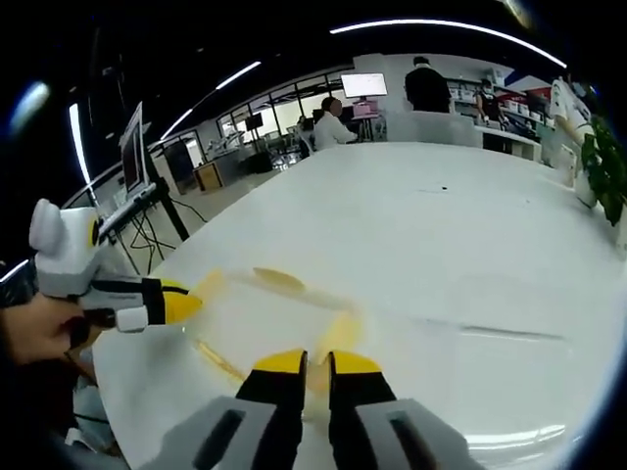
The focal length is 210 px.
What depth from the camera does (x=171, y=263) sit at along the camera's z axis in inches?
12.89

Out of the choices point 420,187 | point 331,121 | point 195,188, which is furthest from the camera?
point 195,188

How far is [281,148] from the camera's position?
3.89 metres

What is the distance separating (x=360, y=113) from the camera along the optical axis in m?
2.02

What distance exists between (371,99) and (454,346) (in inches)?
107.55

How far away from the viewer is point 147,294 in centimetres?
14.8

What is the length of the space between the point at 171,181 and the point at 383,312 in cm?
610.0

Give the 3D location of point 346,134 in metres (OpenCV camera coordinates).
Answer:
(0.285, -1.039, 1.630)

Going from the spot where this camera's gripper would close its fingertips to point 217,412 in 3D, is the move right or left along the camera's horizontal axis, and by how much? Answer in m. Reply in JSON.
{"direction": "left", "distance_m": 0.044}

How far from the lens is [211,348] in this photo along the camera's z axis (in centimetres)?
16.5

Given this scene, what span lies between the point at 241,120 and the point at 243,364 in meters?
5.59

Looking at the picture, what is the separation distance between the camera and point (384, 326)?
151mm

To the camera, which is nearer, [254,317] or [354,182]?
[254,317]

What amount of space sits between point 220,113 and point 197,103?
998 mm

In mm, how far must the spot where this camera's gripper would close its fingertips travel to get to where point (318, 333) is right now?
36

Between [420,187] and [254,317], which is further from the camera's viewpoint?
[420,187]

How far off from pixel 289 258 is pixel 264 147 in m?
4.37

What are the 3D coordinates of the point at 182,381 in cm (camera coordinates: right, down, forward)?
(-12.4, 12.4, 13.4)

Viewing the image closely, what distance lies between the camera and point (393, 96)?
2.75 meters

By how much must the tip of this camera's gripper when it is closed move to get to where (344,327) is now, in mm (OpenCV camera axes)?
(13, 9, 33)

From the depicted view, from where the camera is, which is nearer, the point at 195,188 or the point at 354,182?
the point at 354,182

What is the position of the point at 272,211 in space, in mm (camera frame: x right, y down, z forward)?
(-82, -74, 393)

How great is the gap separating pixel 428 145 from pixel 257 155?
3.80 metres

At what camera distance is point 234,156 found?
3.85 m

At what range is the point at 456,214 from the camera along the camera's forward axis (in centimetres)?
25.2

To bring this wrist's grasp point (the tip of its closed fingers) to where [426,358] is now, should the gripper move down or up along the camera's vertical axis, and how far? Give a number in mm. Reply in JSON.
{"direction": "down", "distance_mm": 24}

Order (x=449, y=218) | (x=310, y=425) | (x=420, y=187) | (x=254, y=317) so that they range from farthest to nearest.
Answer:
1. (x=420, y=187)
2. (x=449, y=218)
3. (x=254, y=317)
4. (x=310, y=425)
